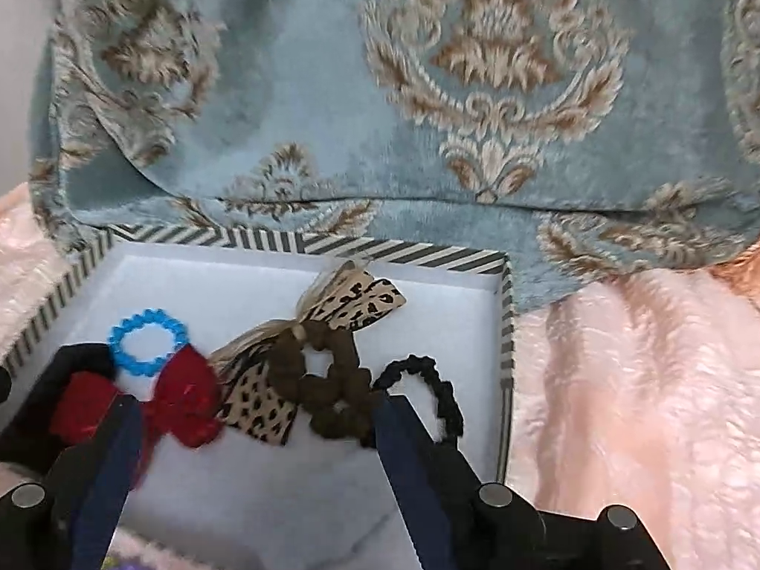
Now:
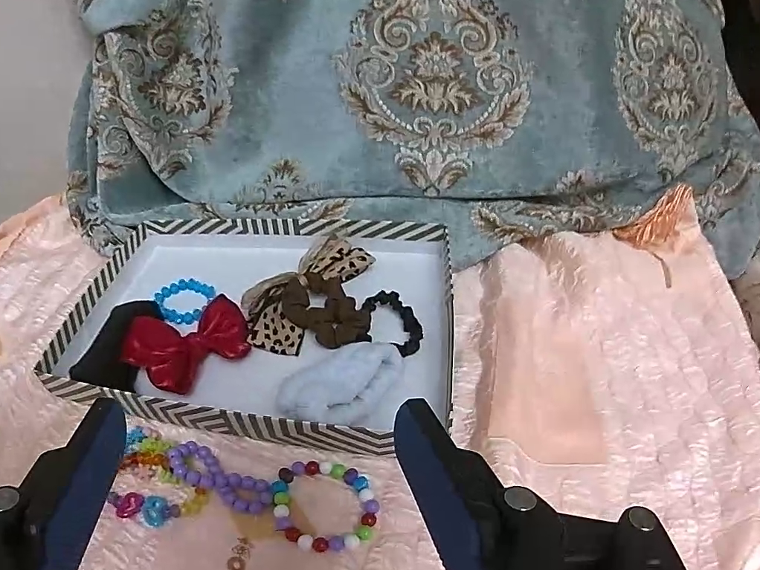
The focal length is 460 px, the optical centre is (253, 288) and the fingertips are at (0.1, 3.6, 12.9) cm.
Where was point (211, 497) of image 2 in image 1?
out of view
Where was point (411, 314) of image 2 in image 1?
[450, 394]
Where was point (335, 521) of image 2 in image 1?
out of view
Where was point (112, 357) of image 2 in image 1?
[42, 425]
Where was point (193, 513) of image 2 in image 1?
out of view
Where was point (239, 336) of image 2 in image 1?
[206, 410]
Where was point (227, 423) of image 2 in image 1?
[179, 542]
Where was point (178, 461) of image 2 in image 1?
out of view
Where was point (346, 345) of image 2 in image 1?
[354, 435]
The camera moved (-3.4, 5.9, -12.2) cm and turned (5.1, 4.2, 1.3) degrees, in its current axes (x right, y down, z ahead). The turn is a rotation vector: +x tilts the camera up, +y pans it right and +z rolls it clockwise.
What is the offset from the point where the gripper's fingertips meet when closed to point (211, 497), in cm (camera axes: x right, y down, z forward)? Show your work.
In image 1: out of view, so can't triangulate
Depth ~ 28.5 cm
Right of the camera ~ -2.8 cm
Down from the camera ~ 14.0 cm
Offset = (right, down, depth) - fingertips = (-2.8, 14.0, 28.5) - (0.1, 3.6, 12.9) = (-2.9, 10.4, 15.6) cm
Would the fingertips close on that exact spot? no
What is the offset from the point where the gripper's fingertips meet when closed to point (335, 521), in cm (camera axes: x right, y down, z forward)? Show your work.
In image 1: out of view, so can't triangulate
Depth ~ 25.5 cm
Right of the camera ~ 5.0 cm
Down from the camera ~ 14.4 cm
Offset = (right, down, depth) - fingertips = (5.0, 14.4, 25.5) - (0.1, 3.6, 12.9) = (4.9, 10.8, 12.6) cm
Would the fingertips close on that exact spot? no
